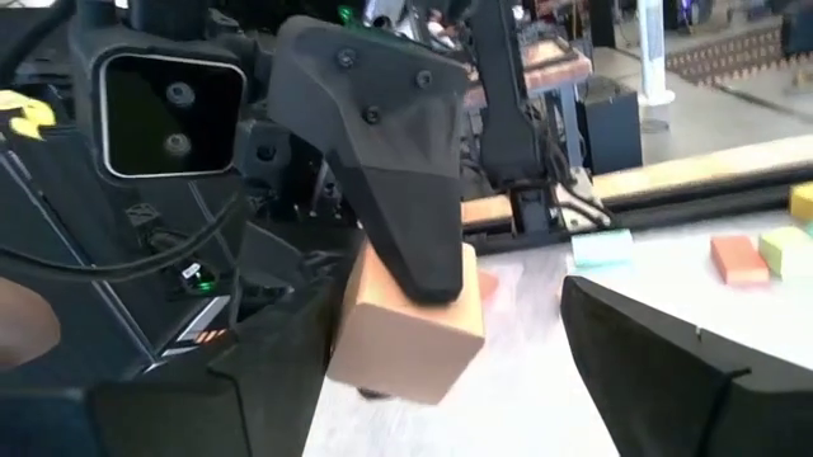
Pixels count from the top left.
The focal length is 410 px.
The forward offset of the red block at (741, 264) from the gripper's fingertips along the gripper's axis is 247 mm.
The left/right gap between the gripper fingers and the red block at (741, 264) measures 300 mm to the right.
Measured in the wrist cam image, the tan block at (408, 347)'s vertical distance from the end effector's aim line is 1 mm down.
To be in line with the tan block at (408, 347), the fingertips should slide 10 mm to the left.
